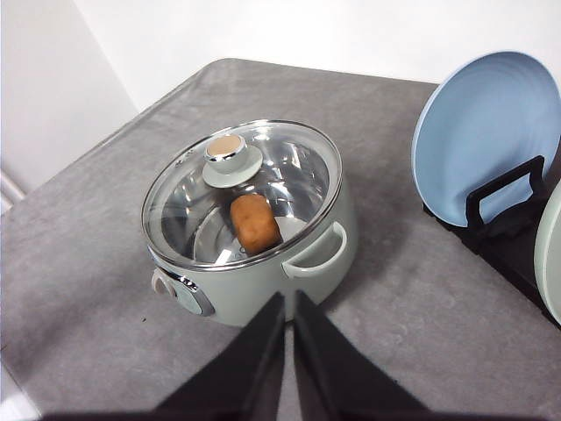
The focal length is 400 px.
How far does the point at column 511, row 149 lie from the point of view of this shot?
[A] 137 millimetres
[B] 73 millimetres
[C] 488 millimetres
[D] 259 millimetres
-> C
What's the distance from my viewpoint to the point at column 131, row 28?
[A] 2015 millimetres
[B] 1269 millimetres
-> B
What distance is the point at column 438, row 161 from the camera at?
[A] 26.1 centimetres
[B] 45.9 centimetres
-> B
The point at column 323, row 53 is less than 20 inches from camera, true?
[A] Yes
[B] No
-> B
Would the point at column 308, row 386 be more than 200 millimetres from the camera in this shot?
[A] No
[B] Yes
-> A
